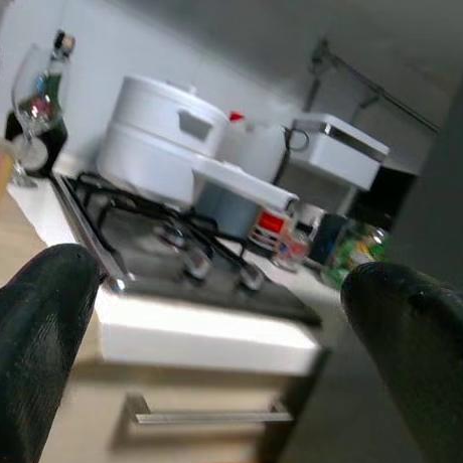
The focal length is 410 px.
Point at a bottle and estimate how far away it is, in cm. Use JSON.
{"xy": [48, 143], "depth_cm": 65.8}
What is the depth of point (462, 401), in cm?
6.5
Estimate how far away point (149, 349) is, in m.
0.334
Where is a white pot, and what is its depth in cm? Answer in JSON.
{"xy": [167, 111], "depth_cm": 60.8}
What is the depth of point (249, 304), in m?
0.439
